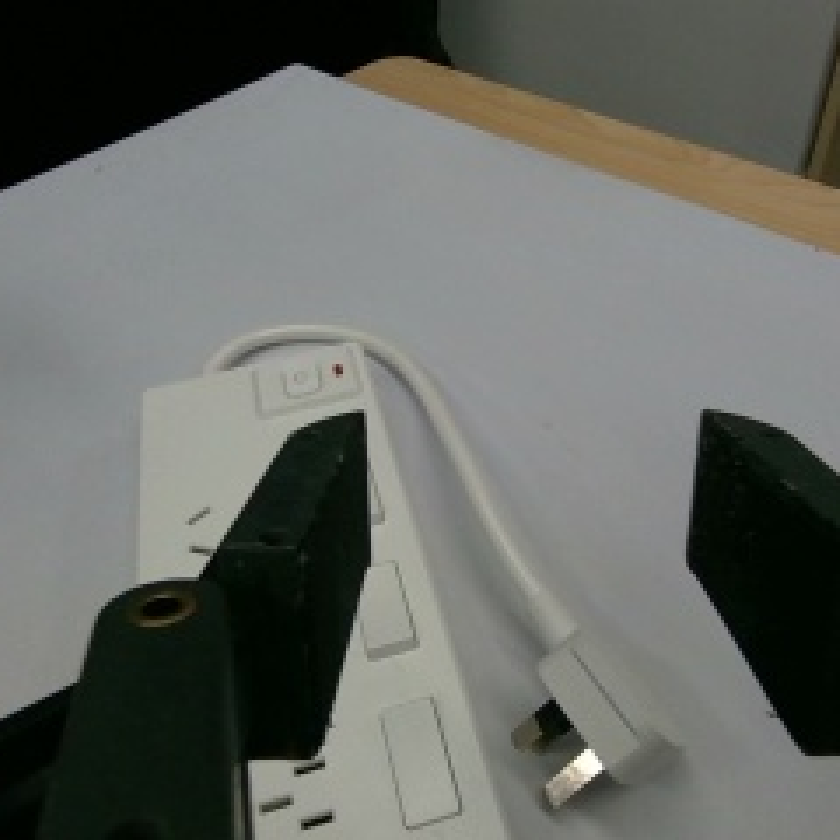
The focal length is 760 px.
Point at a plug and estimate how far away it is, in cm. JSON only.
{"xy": [600, 708], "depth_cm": 18.0}
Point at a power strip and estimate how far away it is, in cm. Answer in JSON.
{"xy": [393, 782], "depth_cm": 17.8}
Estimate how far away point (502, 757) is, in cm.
20.5
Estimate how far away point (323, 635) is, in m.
0.081
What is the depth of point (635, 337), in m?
0.324
